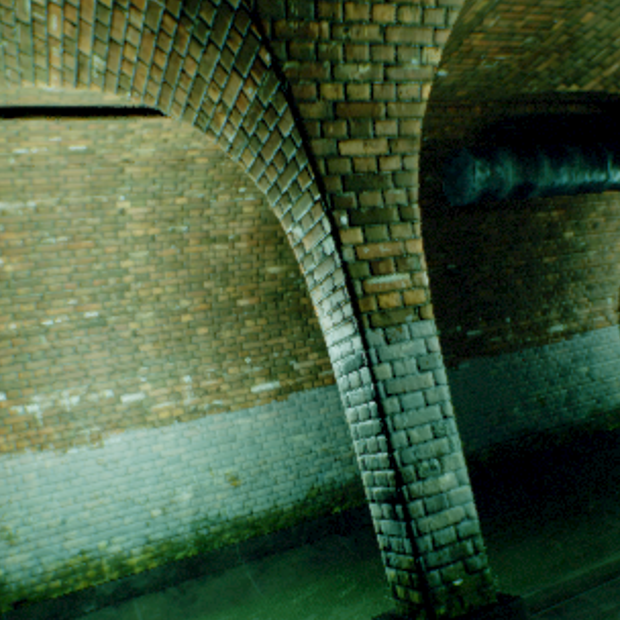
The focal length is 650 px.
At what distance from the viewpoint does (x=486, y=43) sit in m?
6.07

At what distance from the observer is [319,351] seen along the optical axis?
28.7 feet

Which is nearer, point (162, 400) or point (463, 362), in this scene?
point (162, 400)

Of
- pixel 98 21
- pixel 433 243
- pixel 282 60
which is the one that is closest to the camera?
pixel 282 60

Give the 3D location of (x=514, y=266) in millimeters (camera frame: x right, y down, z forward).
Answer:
(3189, -638, 10044)

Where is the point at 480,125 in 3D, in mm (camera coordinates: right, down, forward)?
(1944, -2049, 7519)

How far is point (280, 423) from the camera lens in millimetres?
8341

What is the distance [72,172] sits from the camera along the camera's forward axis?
662 centimetres

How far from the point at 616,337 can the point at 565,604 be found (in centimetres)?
809

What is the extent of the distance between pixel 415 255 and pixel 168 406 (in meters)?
5.05

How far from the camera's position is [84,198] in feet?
22.7

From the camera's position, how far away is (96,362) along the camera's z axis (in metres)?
7.67

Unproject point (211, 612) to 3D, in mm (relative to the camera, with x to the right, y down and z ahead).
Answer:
(-1044, 3240, 6725)

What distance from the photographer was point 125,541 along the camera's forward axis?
24.2 ft

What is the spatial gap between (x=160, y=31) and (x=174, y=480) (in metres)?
5.35

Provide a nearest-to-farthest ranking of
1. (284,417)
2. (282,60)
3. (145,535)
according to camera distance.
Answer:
(282,60) < (145,535) < (284,417)

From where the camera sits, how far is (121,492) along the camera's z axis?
748 cm

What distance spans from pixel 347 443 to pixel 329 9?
20.3 feet

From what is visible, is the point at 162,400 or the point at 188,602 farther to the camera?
the point at 162,400

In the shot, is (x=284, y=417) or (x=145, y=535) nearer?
(x=145, y=535)

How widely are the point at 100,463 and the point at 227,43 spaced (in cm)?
542

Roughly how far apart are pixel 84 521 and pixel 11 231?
3212 millimetres

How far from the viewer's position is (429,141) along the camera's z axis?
7657 mm
